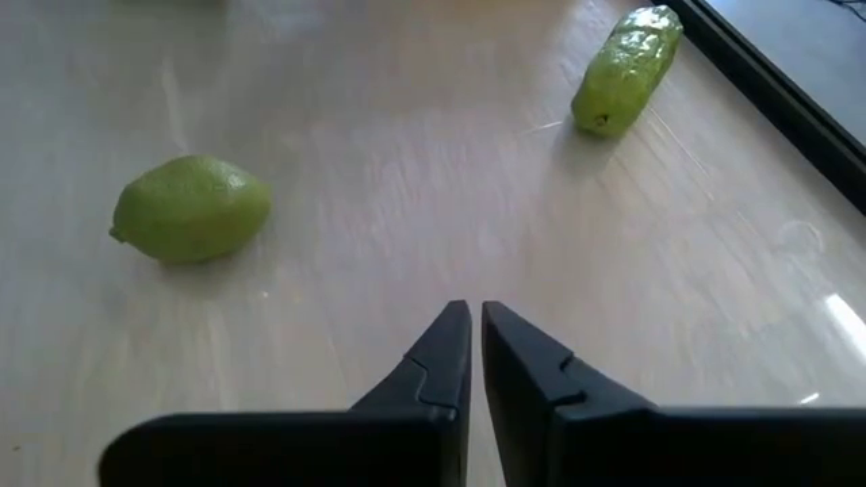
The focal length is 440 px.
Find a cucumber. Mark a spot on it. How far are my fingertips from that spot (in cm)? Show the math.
Where the fingertips would meet: pixel (482, 319), depth ≈ 10.9 cm
Cucumber: pixel (629, 65), depth ≈ 25.1 cm
Forward = object depth - fingertip depth = 25.1 - 10.9 = 14.2 cm
Right of the fingertips ≈ 9.8 cm
Down from the fingertips ≈ -12.1 cm
Total distance = √(forward² + right² + down²) = √(14.2² + 9.8² + (-12.1)²) = 21.1 cm
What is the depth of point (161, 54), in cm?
26.7
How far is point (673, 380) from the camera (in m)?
0.204
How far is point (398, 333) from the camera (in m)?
0.199
